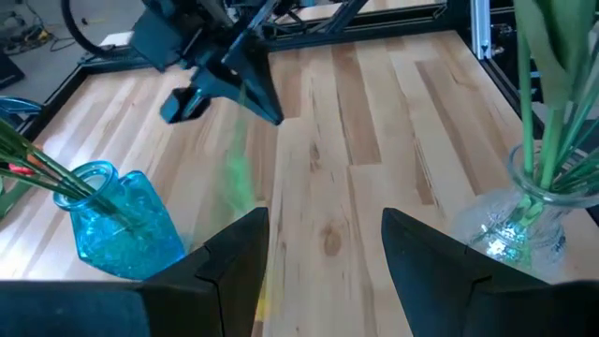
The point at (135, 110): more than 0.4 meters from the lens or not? yes
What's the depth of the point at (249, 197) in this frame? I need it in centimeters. 36.1 centimeters
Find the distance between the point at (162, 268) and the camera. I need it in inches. 11.2 inches
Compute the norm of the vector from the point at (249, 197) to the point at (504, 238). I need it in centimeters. 25.5 centimeters
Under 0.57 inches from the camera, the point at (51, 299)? no
